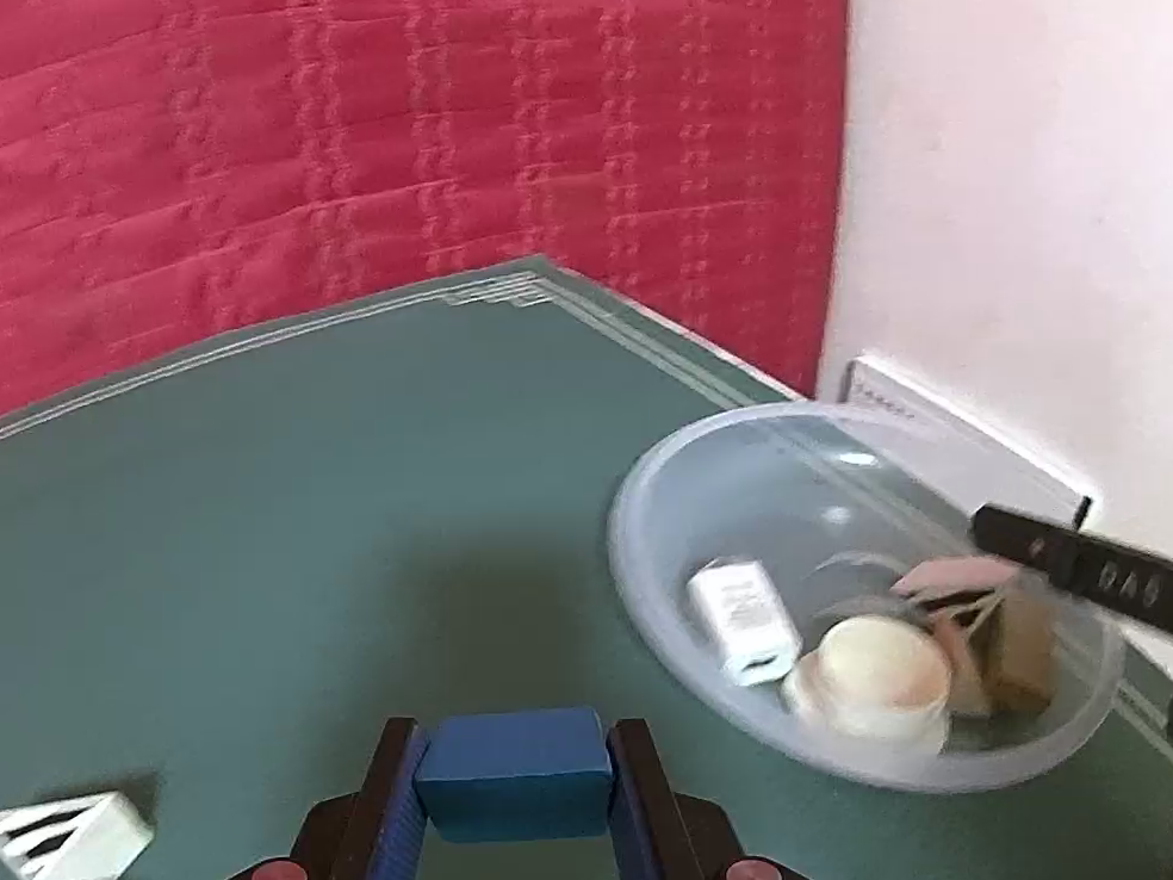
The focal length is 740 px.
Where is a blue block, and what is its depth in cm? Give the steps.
Pixel: (511, 782)
Endpoints: (414, 783), (611, 771)
Span in pixels = √((611 − 414)² + (783 − 771)²) = 197 px
Actual span ≈ 3.0 cm
Depth = focal length × actual span / span in pixels = 740 × 3.0 / 197 = 11.3 cm
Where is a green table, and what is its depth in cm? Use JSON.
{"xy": [234, 569], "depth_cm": 32.2}
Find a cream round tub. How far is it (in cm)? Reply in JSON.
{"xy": [870, 676], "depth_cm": 23.0}
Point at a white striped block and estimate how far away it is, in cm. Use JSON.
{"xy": [66, 837], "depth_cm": 18.2}
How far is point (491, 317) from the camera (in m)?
0.53
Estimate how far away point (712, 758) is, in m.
0.24
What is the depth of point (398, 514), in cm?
35.0
